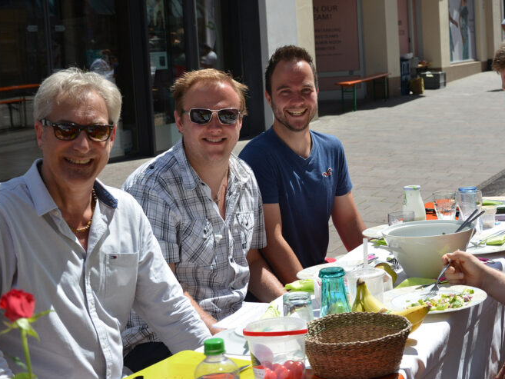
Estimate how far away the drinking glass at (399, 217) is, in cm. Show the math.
Opposite edges: (387, 219), (414, 214)
Actual size: about 13.7 cm
Apparent size = sqrt((414 - 387)^2 + (219 - 214)^2) = 27 px
Focal length: about 800 px
Depth = focal length * actual size / apparent size = 800 * 13.7 / 27 = 405.9 cm
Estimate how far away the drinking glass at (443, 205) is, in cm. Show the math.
Opposite edges: (444, 190), (444, 220)
Actual size: about 14.8 cm
Apparent size = 220 - 190 = 30 px
Depth = focal length * actual size / apparent size = 800 * 14.8 / 30 = 394.7 cm
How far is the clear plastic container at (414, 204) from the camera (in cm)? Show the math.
Opposite edges: (413, 185), (415, 220)
Actual size: about 17.8 cm
Apparent size = sqrt((415 - 413)^2 + (220 - 185)^2) = 35 px
Depth = focal length * actual size / apparent size = 800 * 17.8 / 35 = 406.9 cm
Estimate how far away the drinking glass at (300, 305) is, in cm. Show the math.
Opposite edges: (282, 306), (312, 306)
Actual size: about 9.5 cm
Apparent size = 312 - 282 = 30 px
Depth = focal length * actual size / apparent size = 800 * 9.5 / 30 = 253.3 cm
